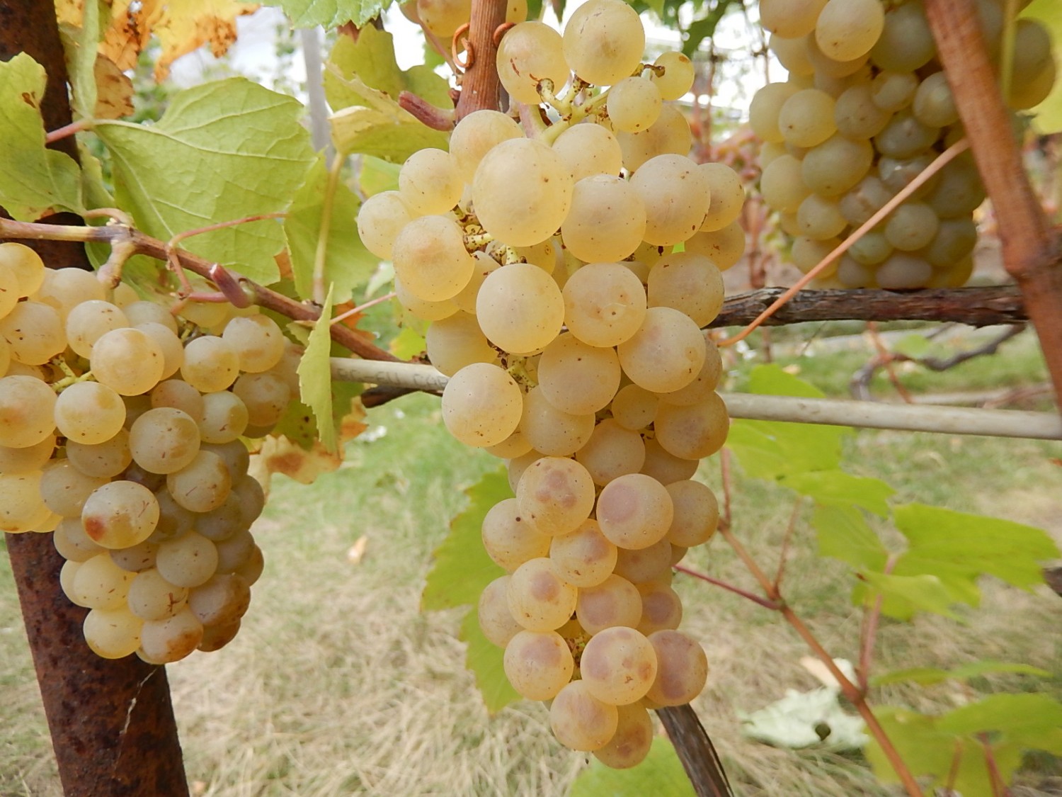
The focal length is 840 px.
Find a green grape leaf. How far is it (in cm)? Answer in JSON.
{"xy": [214, 171], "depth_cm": 21.1}
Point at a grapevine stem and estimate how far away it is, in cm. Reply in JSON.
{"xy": [854, 236], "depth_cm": 15.9}
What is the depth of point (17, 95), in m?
0.184
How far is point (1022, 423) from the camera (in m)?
0.145
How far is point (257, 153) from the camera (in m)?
0.208
